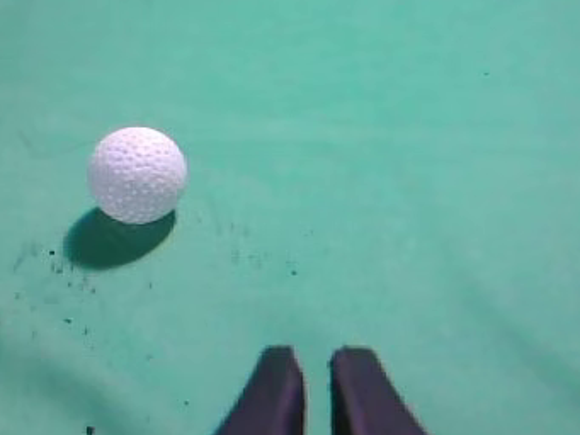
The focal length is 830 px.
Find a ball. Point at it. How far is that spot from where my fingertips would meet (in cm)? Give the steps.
Where the fingertips would meet: at (308, 339), depth ≈ 12.1 cm
Ball: at (136, 174), depth ≈ 32.1 cm
Forward = object depth − fingertip depth = 32.1 − 12.1 = 20.0 cm
Right of the fingertips ≈ -6.8 cm
Down from the fingertips ≈ -2.2 cm
Straight-line distance = √(forward² + right² + down²) = √(20.0² + (-6.8)² + (-2.2)²) = 21.2 cm
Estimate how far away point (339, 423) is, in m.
0.10
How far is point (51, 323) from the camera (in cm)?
30.4
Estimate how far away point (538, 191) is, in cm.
34.8
